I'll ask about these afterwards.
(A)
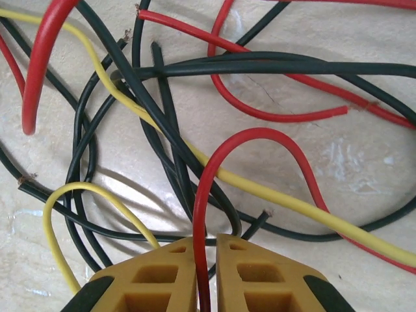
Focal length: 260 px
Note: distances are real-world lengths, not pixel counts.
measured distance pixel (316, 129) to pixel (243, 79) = 1.4 in
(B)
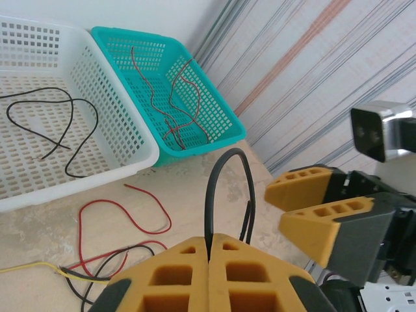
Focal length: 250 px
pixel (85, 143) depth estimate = 18.8 in
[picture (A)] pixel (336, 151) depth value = 4.2 in
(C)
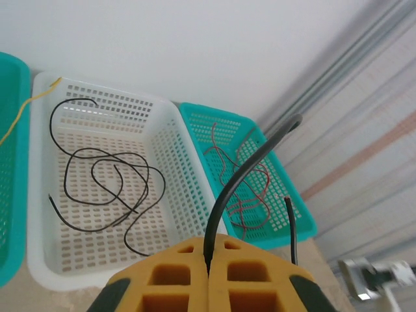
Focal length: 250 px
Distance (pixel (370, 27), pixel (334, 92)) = 7.2 in
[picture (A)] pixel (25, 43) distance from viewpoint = 4.6 in
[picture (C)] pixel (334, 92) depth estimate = 29.7 in
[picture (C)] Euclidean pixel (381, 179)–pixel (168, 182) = 21.7 in
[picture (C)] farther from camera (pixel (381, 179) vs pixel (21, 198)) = pixel (381, 179)
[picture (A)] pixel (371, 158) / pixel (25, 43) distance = 6.3 in
